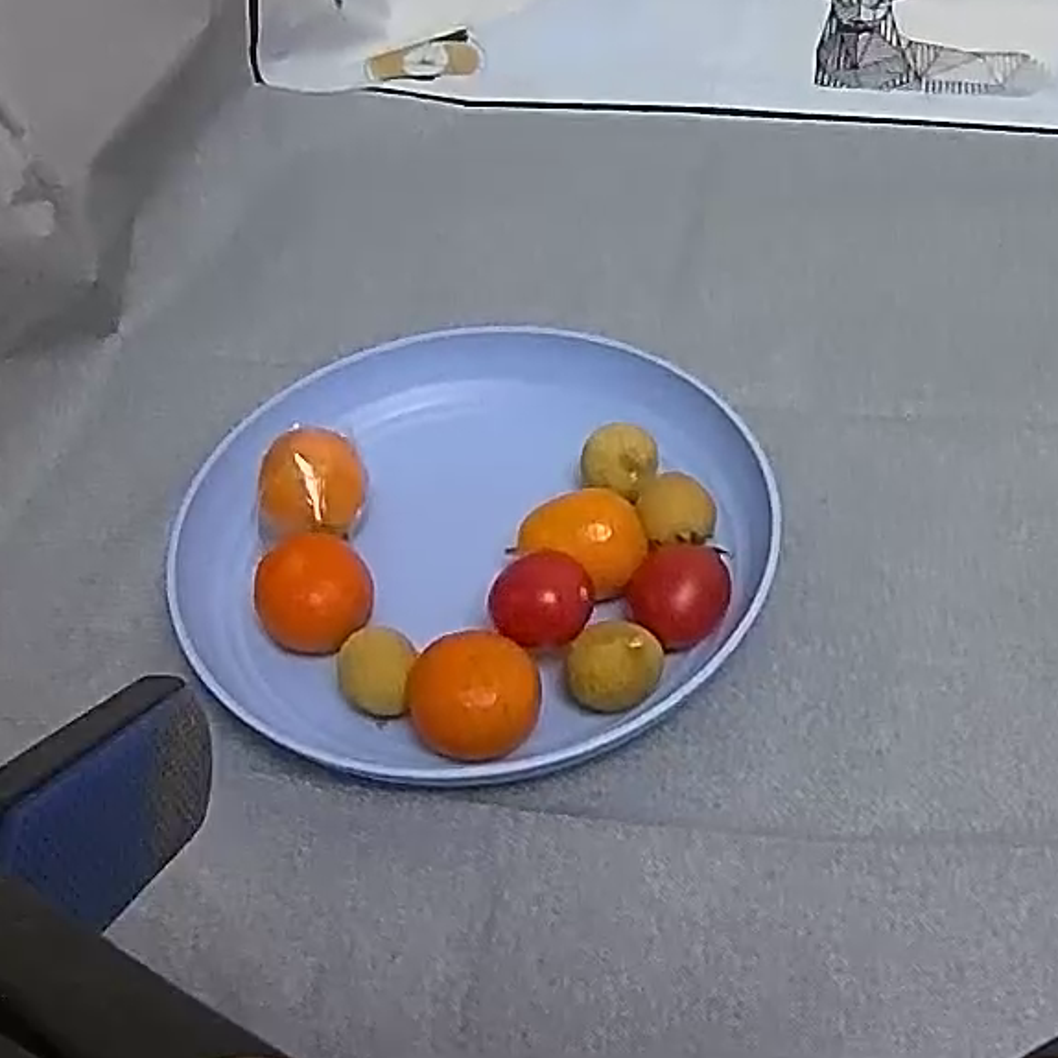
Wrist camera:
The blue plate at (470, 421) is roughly 19.5 cm across.
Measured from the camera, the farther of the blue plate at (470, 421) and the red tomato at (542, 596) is the blue plate.
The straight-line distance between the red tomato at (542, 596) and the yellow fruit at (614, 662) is 2.8 cm.
